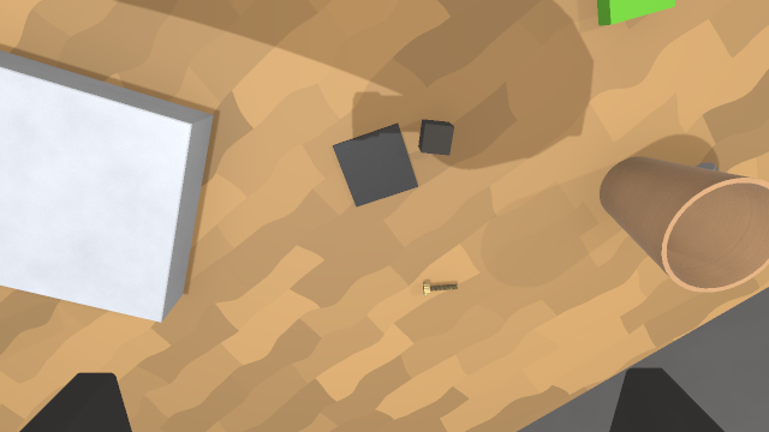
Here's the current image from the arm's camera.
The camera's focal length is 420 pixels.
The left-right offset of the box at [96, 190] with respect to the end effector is 189 millimetres to the left.
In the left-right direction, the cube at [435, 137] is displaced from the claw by 43 millimetres to the right.
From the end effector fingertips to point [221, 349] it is 345 millimetres.
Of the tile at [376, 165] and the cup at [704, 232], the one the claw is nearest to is the tile.
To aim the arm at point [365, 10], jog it 5 millimetres to the left and 94 millimetres up.
